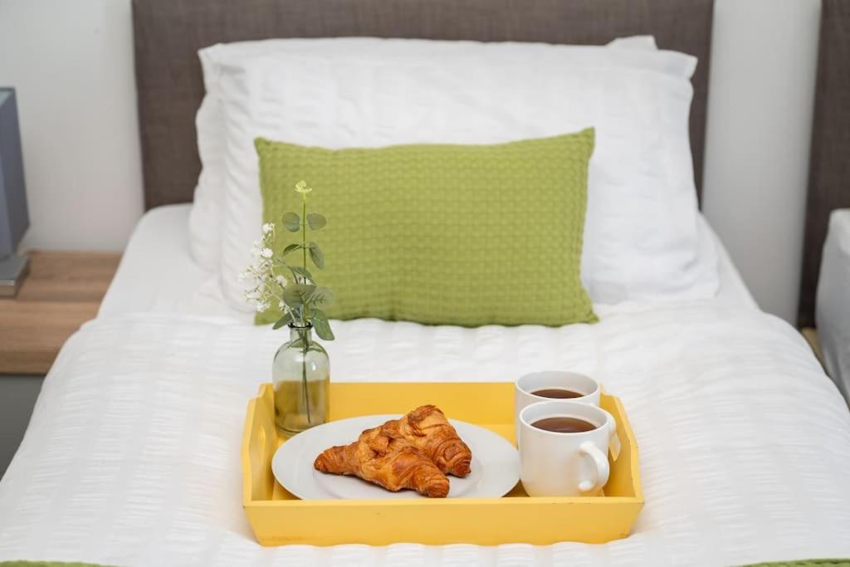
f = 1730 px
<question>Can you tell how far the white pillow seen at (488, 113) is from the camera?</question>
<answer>Somewhere near 2.43 m.</answer>
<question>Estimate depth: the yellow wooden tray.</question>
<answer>Approximately 1.70 m.</answer>
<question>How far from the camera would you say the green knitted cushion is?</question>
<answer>The depth is 2.25 m.</answer>
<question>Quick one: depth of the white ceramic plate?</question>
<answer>I'd estimate 1.88 m.</answer>
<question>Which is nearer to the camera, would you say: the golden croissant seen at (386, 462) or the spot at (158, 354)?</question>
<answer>the golden croissant seen at (386, 462)</answer>
